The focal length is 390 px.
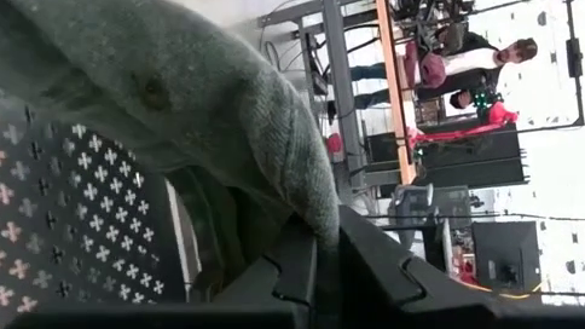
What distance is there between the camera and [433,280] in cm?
6.5

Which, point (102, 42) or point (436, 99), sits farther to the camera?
point (436, 99)

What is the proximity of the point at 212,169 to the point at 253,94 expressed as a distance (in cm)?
2.4

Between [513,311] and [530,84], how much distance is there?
11.035 feet

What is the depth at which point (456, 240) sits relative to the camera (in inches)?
107.55

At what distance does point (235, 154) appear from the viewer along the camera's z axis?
97 millimetres

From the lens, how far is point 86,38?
0.288ft

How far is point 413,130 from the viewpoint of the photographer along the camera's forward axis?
2.432 metres

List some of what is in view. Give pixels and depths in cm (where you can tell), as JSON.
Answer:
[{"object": "person", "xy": [487, 62]}, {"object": "grey-green hat", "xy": [135, 79], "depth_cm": 9.1}]

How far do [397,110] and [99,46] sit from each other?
2.291 metres

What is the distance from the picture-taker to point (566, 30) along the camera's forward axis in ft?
8.540

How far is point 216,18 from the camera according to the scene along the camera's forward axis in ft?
6.921

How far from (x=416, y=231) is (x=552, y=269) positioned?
7.500 ft

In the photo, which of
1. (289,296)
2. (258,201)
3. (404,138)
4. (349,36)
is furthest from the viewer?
(349,36)

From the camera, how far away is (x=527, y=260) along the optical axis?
92.84 inches

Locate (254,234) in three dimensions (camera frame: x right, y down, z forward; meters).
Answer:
(-0.012, 0.021, 0.118)

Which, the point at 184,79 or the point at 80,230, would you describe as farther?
the point at 80,230

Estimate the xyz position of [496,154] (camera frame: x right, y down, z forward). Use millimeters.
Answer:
(2030, -104, 3928)
